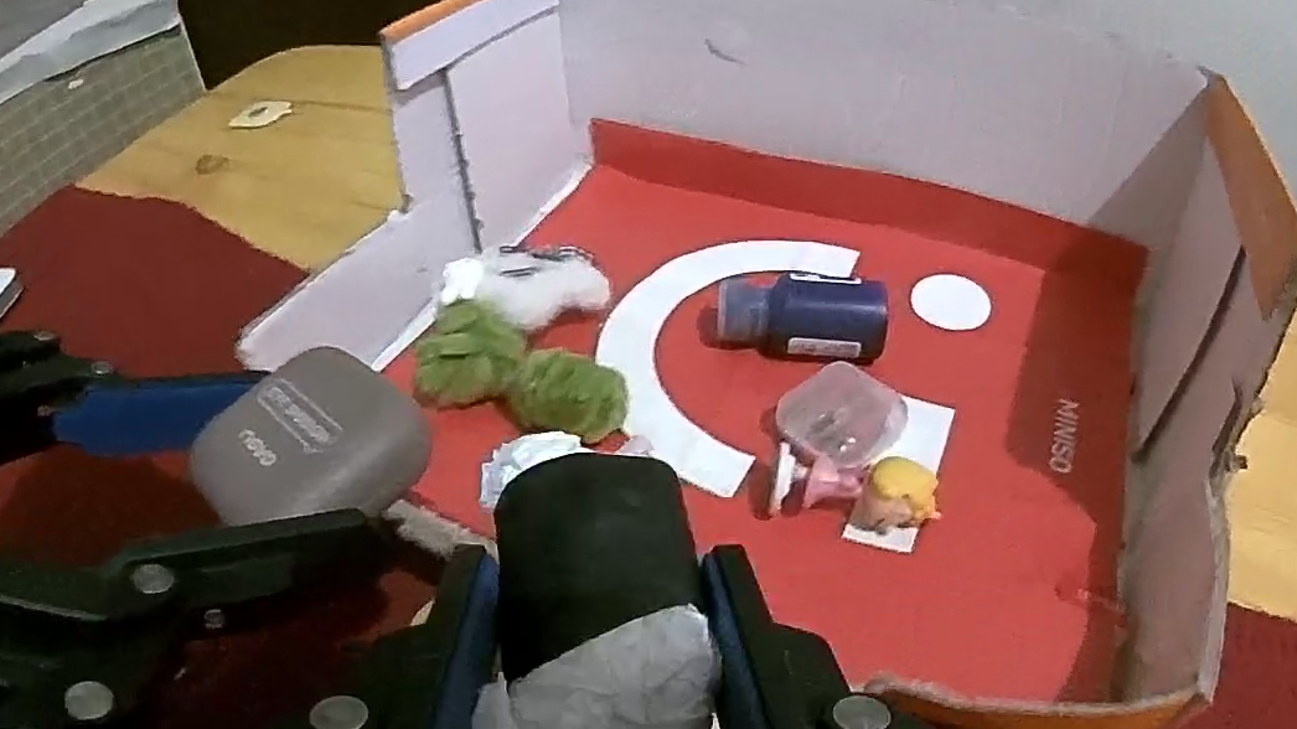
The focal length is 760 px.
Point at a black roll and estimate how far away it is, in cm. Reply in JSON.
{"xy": [595, 542], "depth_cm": 10.4}
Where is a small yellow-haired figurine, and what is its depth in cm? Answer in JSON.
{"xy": [898, 497], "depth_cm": 17.9}
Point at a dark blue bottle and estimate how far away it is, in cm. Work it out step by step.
Location: (795, 318)
Endpoints: (717, 310), (886, 321)
Size in the image = sqrt((886 - 717)**2 + (321 - 310)**2) = 169 px
True size ~ 5.4 cm
Distance = focal length * true size / size in the image = 760 * 5.4 / 169 = 24.3 cm
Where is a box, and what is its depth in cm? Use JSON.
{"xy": [650, 110], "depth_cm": 30.9}
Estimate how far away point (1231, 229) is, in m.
0.149
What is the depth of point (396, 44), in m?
0.222
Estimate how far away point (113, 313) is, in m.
0.323
